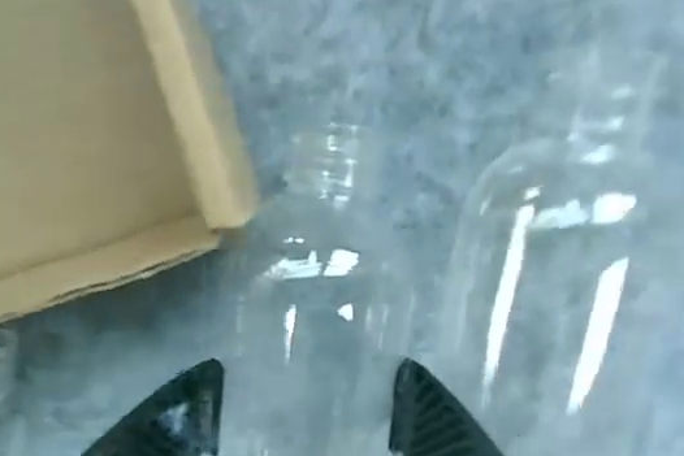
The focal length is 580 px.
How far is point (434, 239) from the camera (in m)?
0.14
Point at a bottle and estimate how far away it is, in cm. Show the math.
Location: (550, 309)
Edge pixels: (447, 287), (660, 310)
Apparent size = √((660 − 447)² + (310 − 287)²) = 214 px
Actual size ≈ 5.2 cm
Distance = focal length × actual size / apparent size = 580 × 5.2 / 214 = 14.1 cm
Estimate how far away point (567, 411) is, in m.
0.15
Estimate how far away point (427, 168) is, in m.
0.14
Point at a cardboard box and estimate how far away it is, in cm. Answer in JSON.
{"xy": [59, 152], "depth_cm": 13.5}
